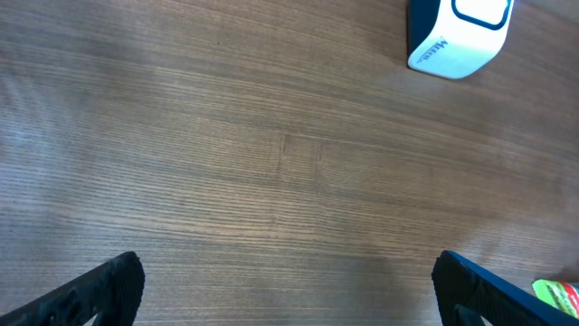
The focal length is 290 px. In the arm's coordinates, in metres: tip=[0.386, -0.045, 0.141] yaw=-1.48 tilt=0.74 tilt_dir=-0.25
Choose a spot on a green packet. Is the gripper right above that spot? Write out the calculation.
Green packet: pixel (555, 292)
Going straight down, the gripper lands at: (233, 247)
Error right in the image: about 0.350 m
Error up in the image: about -0.050 m
Image right, in the arm's axes = (cos(yaw), sin(yaw)) = (cos(-1.48), sin(-1.48)) = (0.091, -0.996)
Image up, in the arm's axes = (-sin(yaw), cos(yaw)) = (0.996, 0.091)
Move = error right * image right + error up * image up = 0.350 * (0.091, -0.996) + (-0.050) * (0.996, 0.091) = (-0.018, -0.353) m
Goal = tip + move = (0.386, -0.045) + (-0.018, -0.353) = (0.368, -0.398) m
Length of the move = sqrt((-0.018)^2 + (-0.353)^2) = 0.353 m
Lined up (within 0.02 m)? 0.353 >= 0.02, so no
